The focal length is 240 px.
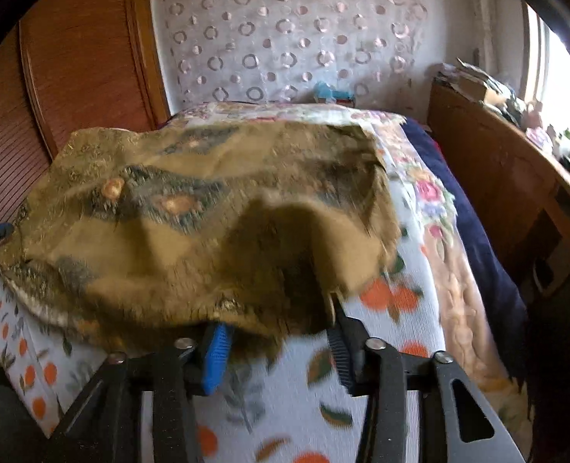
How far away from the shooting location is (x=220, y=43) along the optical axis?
4.873 feet

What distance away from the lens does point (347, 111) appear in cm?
116.8

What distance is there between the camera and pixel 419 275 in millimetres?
156

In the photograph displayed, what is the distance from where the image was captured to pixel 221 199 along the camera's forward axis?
0.205 metres

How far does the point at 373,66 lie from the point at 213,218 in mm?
2005

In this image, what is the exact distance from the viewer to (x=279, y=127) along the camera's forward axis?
0.311 metres

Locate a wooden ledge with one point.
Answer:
[512,177]

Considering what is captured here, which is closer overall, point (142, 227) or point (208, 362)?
point (208, 362)

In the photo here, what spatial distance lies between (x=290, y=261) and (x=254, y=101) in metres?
2.109

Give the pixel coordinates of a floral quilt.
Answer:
[427,192]

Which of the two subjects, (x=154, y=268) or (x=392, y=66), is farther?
(x=392, y=66)

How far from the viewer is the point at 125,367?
57mm

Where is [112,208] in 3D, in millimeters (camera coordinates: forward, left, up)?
(206, 186, 26)

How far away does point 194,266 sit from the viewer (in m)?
0.152

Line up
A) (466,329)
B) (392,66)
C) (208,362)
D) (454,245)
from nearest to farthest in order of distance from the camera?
(208,362) → (466,329) → (454,245) → (392,66)

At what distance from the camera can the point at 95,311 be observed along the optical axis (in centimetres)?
12.0

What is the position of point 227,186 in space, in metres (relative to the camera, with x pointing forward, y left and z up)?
(0.220, 0.055, 0.044)

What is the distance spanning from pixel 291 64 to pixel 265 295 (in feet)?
6.711

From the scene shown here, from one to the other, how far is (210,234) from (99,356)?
12.7 centimetres
